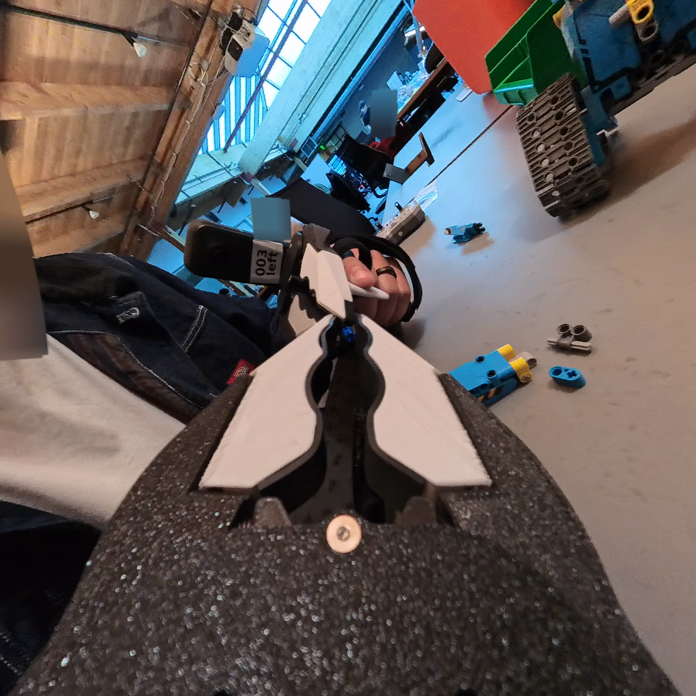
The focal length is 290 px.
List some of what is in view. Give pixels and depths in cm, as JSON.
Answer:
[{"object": "smooth grey counter", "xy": [624, 479], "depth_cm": 12.0}, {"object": "blocky blue-and-yellow brick assembly", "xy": [493, 371], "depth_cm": 17.9}]

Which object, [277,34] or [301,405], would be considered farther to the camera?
[277,34]

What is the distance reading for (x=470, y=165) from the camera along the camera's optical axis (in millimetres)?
531

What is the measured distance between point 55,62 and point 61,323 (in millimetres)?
4406

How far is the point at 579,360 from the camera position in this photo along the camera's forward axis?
0.164m

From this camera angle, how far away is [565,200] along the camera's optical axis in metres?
0.232

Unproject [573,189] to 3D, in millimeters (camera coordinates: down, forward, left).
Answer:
(-122, 225, -174)

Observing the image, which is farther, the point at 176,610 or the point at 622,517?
the point at 622,517

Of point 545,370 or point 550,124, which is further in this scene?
point 550,124

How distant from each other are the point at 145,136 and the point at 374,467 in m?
6.067

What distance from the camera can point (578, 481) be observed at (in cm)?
13.1

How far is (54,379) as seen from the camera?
0.264 metres

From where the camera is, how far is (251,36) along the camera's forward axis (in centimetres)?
352.1

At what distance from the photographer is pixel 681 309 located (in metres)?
0.143

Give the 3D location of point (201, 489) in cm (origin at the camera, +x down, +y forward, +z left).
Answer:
(3.1, 6.3, 3.2)

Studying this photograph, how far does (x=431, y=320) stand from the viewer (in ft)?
1.002

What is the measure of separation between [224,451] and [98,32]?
4870mm

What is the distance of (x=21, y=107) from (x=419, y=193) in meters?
3.967
